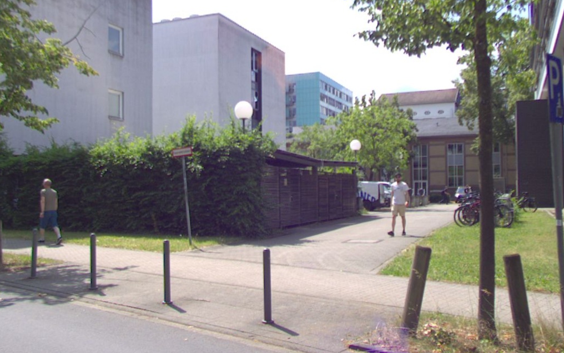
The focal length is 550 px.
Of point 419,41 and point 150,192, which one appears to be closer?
point 419,41

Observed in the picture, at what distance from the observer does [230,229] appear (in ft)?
53.7

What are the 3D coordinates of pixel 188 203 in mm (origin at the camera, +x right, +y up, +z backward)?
(-2814, -795, -16526)

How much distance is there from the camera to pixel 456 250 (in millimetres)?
11884

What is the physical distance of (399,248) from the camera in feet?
40.9

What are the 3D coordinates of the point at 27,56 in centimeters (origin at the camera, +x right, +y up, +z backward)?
(-539, 246, -1161)

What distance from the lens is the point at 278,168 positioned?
18700mm

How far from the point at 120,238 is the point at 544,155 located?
2923 cm

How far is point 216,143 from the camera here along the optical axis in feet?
52.5

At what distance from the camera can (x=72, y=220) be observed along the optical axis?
20.4 metres

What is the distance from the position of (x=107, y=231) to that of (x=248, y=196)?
205 inches

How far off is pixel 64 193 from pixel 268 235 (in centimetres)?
700

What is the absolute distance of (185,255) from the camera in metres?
12.0

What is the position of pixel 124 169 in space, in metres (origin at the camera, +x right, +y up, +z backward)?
(-5.02, 0.21, -17.46)

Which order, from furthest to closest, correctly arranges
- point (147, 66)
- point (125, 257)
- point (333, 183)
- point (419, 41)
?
point (147, 66)
point (333, 183)
point (125, 257)
point (419, 41)

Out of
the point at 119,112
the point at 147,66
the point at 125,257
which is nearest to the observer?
the point at 125,257

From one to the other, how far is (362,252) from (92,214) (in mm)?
9830

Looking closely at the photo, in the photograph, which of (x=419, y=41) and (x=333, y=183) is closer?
(x=419, y=41)

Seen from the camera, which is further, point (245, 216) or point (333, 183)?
point (333, 183)

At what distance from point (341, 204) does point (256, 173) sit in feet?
32.7

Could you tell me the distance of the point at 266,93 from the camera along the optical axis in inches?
2053

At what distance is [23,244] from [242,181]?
6.20m

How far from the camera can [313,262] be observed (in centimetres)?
1054
